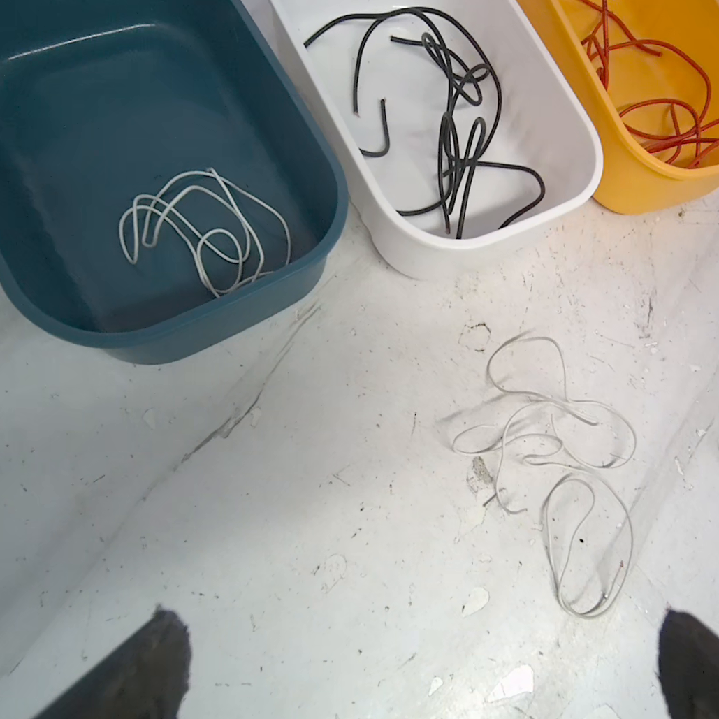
How far is it, along the gripper's heading, from the fingertips to the blue bin at column 93, row 77? Answer in centimetres. Just the number. -> 29.5
Could you work out how far sideways the hand has to go to line up with the blue bin at column 93, row 77? Answer in centimetres. -> left: 21.3
Point the gripper at the white bin at column 545, row 139: going by the camera picture, up or down? -> up
does the tool need to go right to center on the white bin at column 545, row 139
(yes/no) -> Yes
What's the approach distance from the fingertips to the white bin at column 545, row 139? Answer in centimetres. Just the number. -> 31.4
Which vertical way does the arm shift, in its camera's picture, to aim straight at the blue bin at column 93, row 77? -> up
